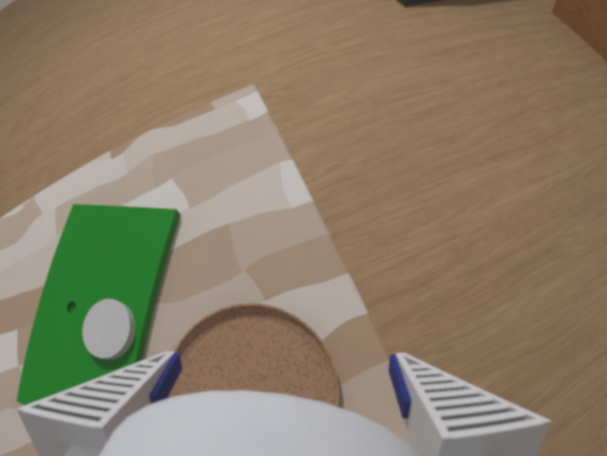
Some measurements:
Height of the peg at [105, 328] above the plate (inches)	0.3
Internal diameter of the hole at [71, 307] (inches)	0.5
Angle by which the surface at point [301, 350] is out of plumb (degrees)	90
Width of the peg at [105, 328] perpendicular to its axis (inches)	2.0
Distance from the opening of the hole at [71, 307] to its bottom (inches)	0.2
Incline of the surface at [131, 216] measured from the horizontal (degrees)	0
